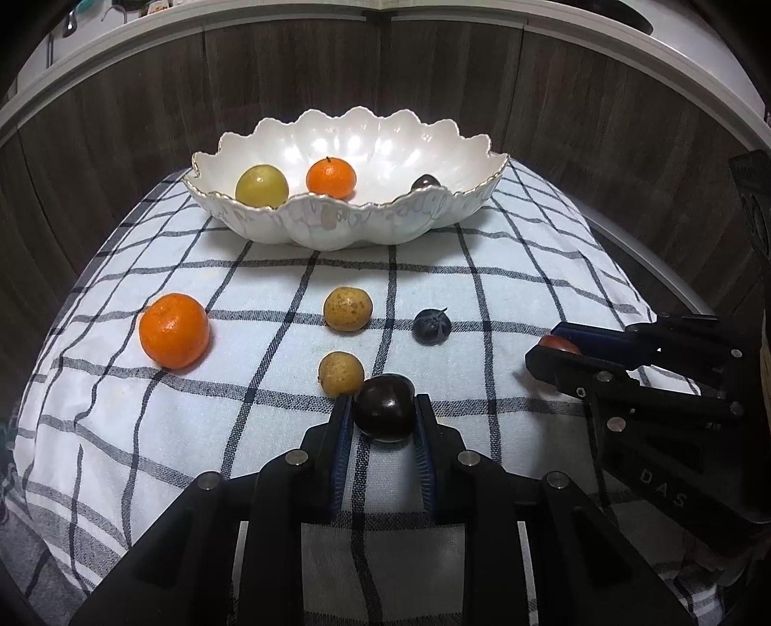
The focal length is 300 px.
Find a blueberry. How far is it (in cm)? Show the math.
Pixel: (432, 327)
Edges: (412, 326), (451, 326)
Size in pixels = 451 - 412 = 39 px
Actual size ~ 2.1 cm
Distance = focal length * actual size / size in pixels = 300 * 2.1 / 39 = 16.2 cm
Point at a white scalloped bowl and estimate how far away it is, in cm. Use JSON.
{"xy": [389, 150], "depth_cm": 31.3}
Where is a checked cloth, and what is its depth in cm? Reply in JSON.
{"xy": [143, 426], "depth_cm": 11.5}
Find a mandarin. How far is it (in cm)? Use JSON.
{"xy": [175, 327], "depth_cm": 12.9}
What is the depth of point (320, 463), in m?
0.080
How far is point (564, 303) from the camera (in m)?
0.187
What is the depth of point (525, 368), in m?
0.154
